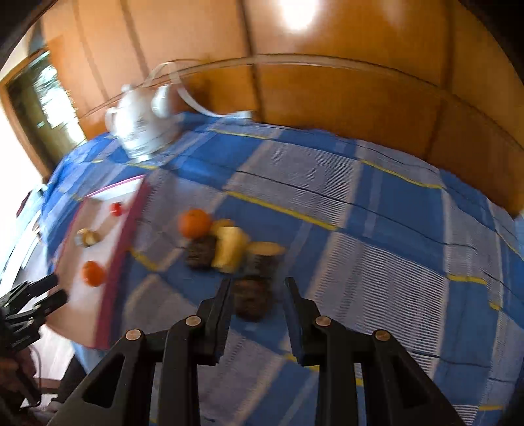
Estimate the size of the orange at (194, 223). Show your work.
True size ≈ 3.7 cm
Opposite edges: (189, 209), (200, 237)
Apparent size = √((200 − 189)² + (237 − 209)²) = 30 px
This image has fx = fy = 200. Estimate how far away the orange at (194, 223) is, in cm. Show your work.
Depth = focal length × true size ÷ apparent size = 200 × 3.7 ÷ 30 = 24.7 cm
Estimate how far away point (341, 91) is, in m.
0.291
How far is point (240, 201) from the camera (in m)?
0.283
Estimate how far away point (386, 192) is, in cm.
25.6
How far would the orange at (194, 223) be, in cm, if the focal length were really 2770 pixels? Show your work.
Depth = focal length × true size ÷ apparent size = 2770 × 3.7 ÷ 30 = 341.6 cm
